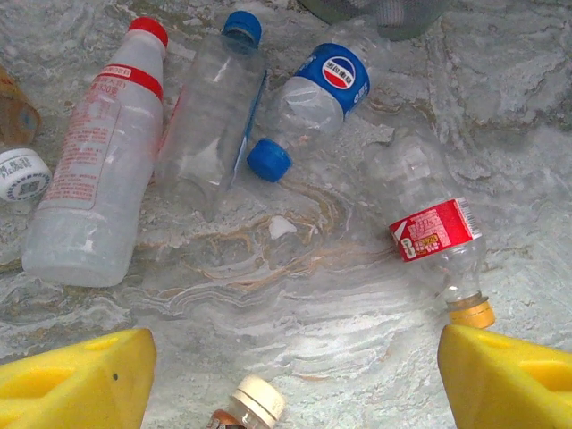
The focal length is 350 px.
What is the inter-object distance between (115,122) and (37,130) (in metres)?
0.074

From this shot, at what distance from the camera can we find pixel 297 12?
35.0 cm

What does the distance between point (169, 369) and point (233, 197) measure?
12.9 cm

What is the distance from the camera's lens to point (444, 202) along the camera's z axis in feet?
0.827

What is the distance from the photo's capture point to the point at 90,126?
207mm

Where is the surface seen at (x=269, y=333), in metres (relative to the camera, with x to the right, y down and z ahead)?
(-0.015, 0.085, 0.251)

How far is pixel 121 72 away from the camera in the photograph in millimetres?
234

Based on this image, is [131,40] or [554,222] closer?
[131,40]

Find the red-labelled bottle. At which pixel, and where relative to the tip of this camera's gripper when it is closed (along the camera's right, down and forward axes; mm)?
[433,232], offset (100, -22, 154)

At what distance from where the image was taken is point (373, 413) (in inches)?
9.95

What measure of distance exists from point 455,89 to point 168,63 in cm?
29.1

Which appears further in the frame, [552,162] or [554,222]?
[552,162]

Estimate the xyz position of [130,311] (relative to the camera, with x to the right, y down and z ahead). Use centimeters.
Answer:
(-10.6, 6.4, 23.3)

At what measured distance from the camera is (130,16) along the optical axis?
11.81 inches

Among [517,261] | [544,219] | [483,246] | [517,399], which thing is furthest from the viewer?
[544,219]

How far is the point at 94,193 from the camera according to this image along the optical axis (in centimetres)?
19.2

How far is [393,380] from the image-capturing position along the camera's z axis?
26.4 centimetres

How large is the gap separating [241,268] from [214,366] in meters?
0.069
